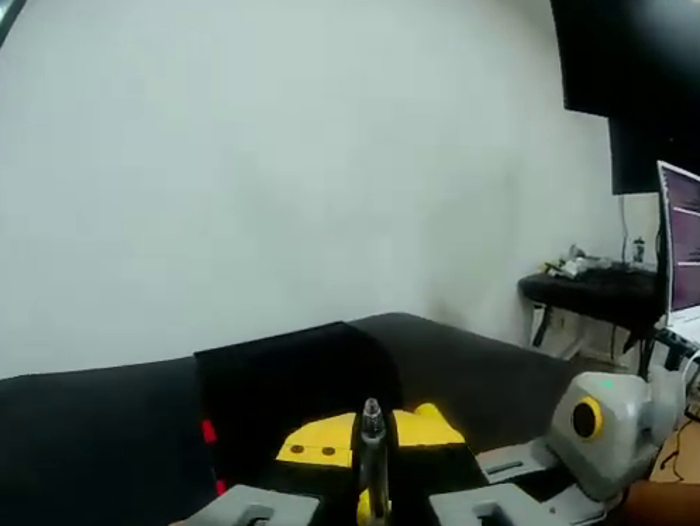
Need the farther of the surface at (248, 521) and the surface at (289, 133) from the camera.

the surface at (289, 133)

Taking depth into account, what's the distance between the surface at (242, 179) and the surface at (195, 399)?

roughly 17.2in

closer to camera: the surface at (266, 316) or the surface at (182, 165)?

the surface at (182, 165)

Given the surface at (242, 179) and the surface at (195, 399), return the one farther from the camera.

the surface at (242, 179)

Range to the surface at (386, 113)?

roughly 29.2in

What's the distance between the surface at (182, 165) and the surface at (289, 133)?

roughly 9.8in

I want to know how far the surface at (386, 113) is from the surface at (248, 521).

roughly 33.3in

